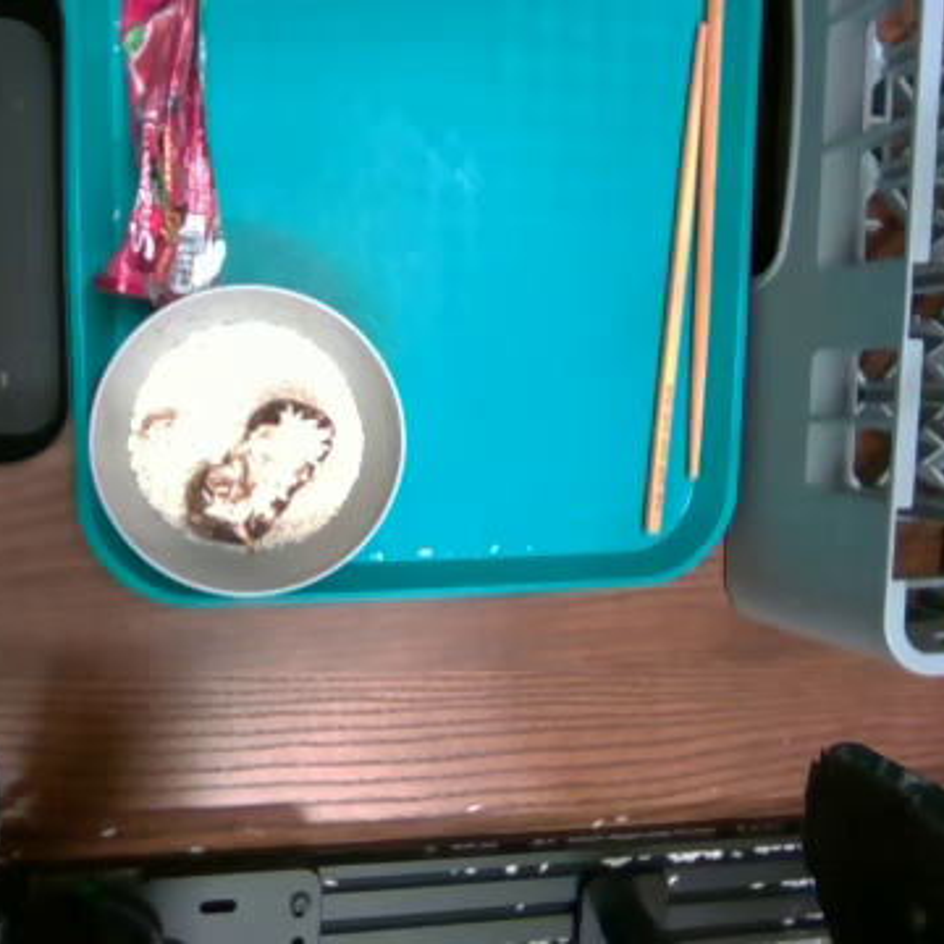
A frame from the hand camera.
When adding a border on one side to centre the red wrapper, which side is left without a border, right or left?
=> right
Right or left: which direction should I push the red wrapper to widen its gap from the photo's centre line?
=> left
